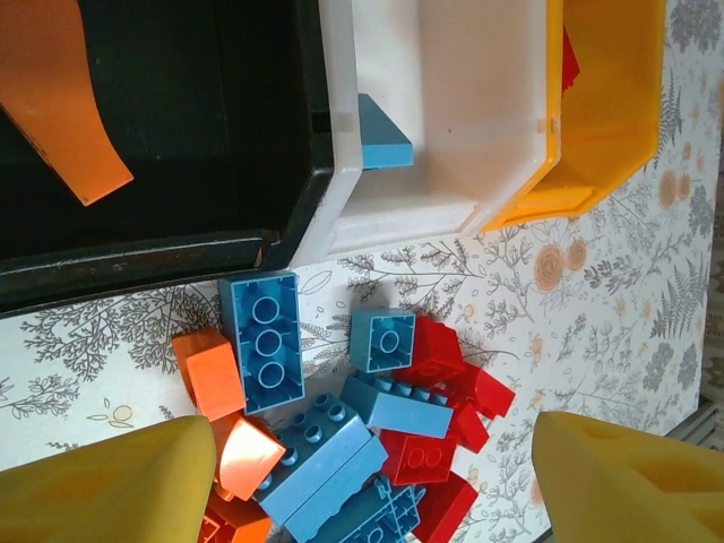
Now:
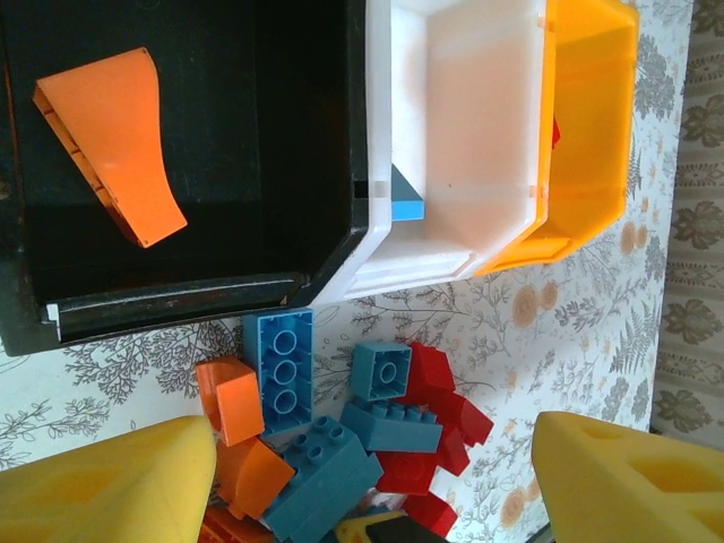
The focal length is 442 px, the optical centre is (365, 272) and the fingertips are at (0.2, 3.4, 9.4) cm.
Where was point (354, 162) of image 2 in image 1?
[309, 89]
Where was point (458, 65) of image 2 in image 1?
out of view
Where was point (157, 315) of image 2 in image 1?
[108, 281]
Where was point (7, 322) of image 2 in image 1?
out of view
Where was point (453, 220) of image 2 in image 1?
[454, 169]
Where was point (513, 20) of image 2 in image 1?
out of view
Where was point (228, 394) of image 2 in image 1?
[201, 366]
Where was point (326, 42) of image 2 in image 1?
out of view
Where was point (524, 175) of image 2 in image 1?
[529, 107]
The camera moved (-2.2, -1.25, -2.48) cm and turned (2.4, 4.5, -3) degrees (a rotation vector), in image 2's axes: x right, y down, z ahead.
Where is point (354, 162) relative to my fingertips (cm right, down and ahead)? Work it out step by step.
In image 1: (309, 89)
Lens distortion: small
Without the rotation = (309, 89) rotated by (-2.4, -4.5, 3) degrees = (284, 105)
Parallax in x = 284 - 354 = -70 px
Pixels from centre = 284 - 365 = -81 px
Depth = (focal length · move right - pixels from centre · move ahead) / parallax = (442 · (-2.2) - (-81) · (-2.48)) / (-70) = (-972.4 - 200.88) / (-70) = -1173.28 / (-70) = 16.8 cm
Right of the camera = (x - centre x) · depth / focal length = (354 - 365) · 16.8 / 442 = -0.4 cm
Down from the camera = (y - centre y) · depth / focal length = (162 - 272) · 16.8 / 442 = -4.2 cm
Offset = (right, down, depth) - fingertips = (-0.4, -4.2, 16.8) - (0.2, 3.4, 9.4) = (-0.6, -7.6, 7.4) cm
Between the fingers? no
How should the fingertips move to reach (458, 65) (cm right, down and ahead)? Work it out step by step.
In image 1: out of view, so can't triangulate
Depth ≈ 26.8 cm
Right of the camera ≈ 5.7 cm
Down from the camera ≈ -12.7 cm
Offset = (right, down, depth) - fingertips = (5.7, -12.7, 26.8) - (0.2, 3.4, 9.4) = (5.5, -16.1, 17.4) cm
Between the fingers? no
